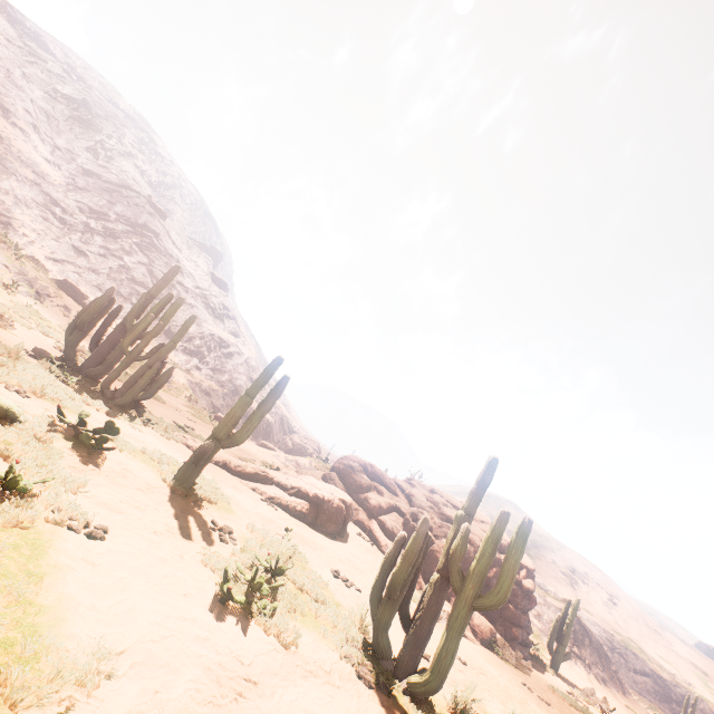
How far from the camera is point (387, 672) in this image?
5.21 meters

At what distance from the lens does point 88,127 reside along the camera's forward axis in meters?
60.7

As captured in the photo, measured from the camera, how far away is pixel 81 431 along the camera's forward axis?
638 cm

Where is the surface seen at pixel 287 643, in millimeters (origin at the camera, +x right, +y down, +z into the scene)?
(-837, 3435, 4285)

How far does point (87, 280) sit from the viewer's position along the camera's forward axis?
3641cm

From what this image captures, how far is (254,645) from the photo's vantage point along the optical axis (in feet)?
13.2

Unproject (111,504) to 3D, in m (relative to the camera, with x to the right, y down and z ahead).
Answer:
(-3.52, 2.12, 5.11)

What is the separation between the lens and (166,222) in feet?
201

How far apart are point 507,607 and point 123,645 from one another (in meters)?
17.3

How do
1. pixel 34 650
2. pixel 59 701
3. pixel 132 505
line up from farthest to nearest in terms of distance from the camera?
pixel 132 505
pixel 34 650
pixel 59 701

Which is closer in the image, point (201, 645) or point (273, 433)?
point (201, 645)

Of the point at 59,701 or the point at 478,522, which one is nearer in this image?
the point at 59,701

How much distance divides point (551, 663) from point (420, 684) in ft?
57.5

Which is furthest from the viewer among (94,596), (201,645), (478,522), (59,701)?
(478,522)

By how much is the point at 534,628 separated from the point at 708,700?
38191 mm

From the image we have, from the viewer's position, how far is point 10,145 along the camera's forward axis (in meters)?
40.3

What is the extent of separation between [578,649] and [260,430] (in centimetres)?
3567

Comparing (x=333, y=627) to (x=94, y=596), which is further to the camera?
(x=333, y=627)

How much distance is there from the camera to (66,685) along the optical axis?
7.54 ft

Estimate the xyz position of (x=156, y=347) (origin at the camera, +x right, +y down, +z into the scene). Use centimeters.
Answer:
(-693, -33, 1235)

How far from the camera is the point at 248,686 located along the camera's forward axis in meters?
3.34

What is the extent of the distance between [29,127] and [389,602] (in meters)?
72.7

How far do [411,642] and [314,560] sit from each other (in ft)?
12.8
